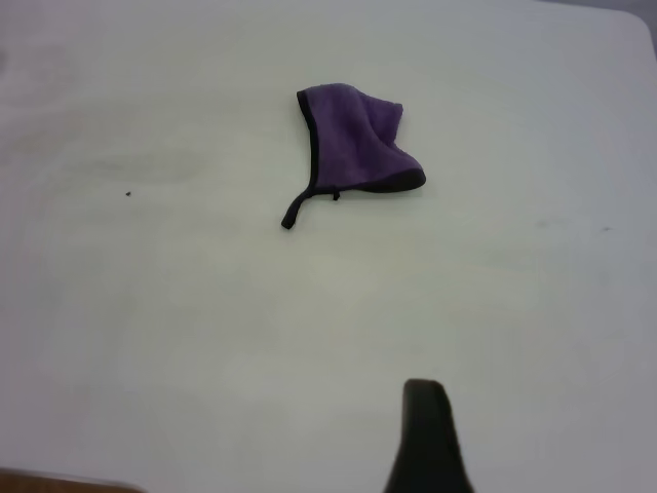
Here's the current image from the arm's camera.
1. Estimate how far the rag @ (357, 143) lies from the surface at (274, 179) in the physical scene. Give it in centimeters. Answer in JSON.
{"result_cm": 8.5}
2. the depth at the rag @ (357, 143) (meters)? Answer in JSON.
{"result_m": 0.587}
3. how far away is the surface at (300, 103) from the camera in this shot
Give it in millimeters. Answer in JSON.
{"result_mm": 613}
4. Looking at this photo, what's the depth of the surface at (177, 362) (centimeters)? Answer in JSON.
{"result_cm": 48.8}
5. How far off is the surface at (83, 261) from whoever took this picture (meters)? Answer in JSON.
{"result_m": 0.529}
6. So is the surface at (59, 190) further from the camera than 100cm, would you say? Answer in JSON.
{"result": false}
